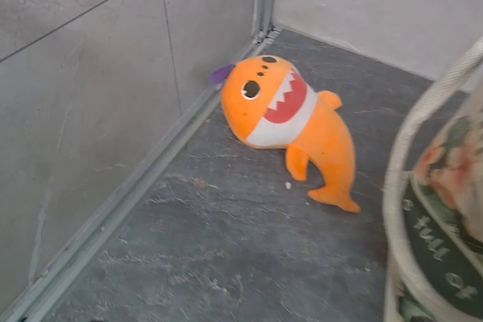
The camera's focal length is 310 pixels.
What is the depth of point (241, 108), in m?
0.380
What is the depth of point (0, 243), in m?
0.296
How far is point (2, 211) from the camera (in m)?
0.286
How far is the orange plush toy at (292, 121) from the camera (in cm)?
38.7
